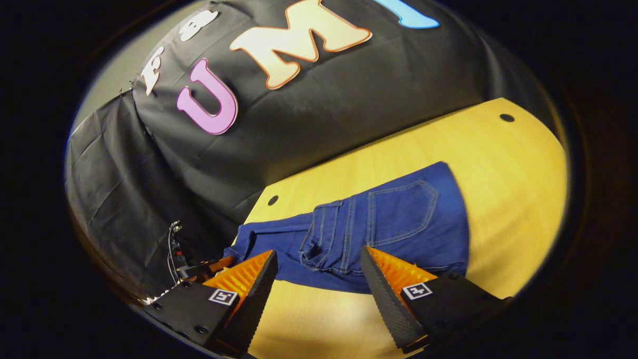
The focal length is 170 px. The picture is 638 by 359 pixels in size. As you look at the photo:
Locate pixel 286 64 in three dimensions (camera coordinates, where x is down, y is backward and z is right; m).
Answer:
(-0.389, -0.387, -0.093)

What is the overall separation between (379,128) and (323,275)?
482 millimetres

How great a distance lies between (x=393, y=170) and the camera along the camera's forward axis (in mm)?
388

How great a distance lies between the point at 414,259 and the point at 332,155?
0.494 metres

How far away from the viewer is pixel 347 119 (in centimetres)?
48.9

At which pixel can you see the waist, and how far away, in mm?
(326, 240), 266 mm

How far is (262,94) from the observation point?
45.8cm

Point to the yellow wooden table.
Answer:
[505,161]

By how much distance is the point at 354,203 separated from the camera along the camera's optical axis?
0.996 ft

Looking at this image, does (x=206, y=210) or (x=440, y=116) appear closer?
(x=440, y=116)

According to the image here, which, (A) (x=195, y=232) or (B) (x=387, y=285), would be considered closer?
(B) (x=387, y=285)

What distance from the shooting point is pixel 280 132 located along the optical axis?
1.805 feet

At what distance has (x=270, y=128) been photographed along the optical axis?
0.543 metres

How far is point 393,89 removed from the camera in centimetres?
39.1

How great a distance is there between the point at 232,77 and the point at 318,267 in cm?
65.0

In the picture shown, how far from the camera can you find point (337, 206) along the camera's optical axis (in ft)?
1.040

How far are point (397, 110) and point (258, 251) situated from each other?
0.610m

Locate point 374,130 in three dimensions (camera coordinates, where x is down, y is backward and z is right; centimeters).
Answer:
(-17.8, -50.1, 17.7)
